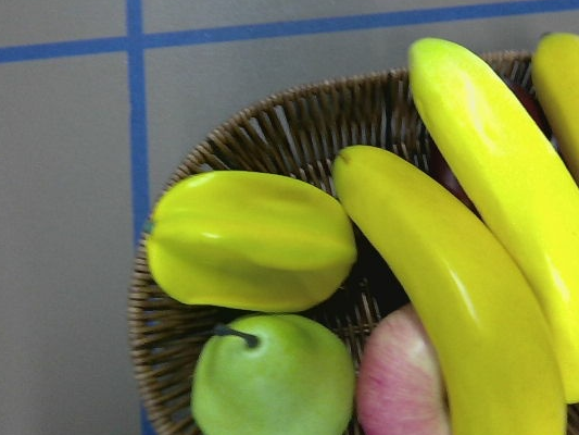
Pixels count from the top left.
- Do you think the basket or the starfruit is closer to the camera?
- The starfruit.
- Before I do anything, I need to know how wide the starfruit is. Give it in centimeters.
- 5.9 cm.
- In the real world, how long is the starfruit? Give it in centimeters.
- 8.7 cm.
